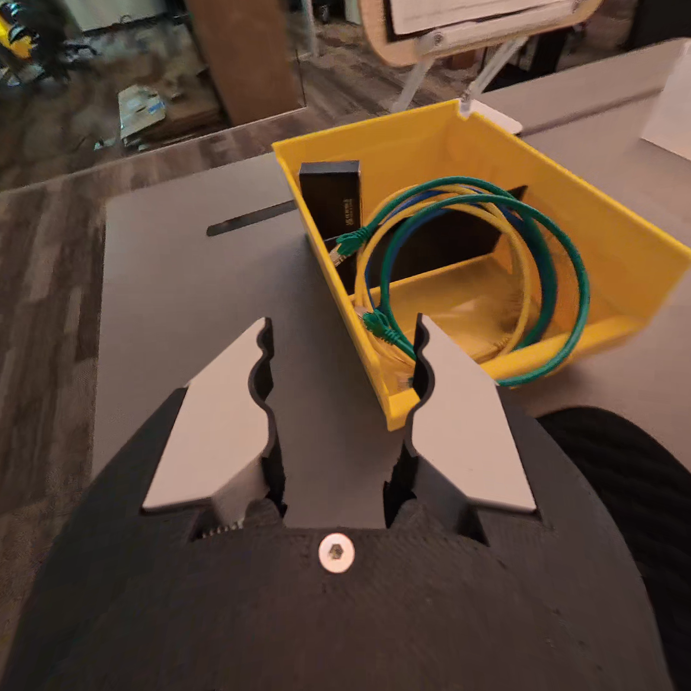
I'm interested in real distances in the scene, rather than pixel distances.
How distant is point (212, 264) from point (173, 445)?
34.2 centimetres

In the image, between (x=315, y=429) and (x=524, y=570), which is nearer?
(x=524, y=570)

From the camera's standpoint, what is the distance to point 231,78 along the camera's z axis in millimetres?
2084

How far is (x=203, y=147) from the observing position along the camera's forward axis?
217.4 cm

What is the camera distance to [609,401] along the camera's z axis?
9.51 inches

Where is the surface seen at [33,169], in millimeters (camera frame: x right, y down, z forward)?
(-2333, -1318, 2243)

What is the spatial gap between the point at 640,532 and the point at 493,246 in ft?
0.864

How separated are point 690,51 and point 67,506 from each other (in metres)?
1.631

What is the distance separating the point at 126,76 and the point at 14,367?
3938mm

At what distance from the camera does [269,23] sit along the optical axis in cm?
195.4

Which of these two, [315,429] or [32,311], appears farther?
[32,311]

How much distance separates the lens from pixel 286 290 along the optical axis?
13.15 inches

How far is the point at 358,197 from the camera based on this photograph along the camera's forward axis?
314mm

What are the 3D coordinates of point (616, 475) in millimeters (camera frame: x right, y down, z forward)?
(177, 85, 196)

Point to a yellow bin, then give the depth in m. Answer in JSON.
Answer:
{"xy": [623, 257], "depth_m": 0.217}

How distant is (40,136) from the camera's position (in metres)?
2.595

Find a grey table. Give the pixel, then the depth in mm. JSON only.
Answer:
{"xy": [189, 281], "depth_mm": 355}

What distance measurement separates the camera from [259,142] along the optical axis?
215.0 cm

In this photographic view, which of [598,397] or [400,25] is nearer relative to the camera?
[598,397]
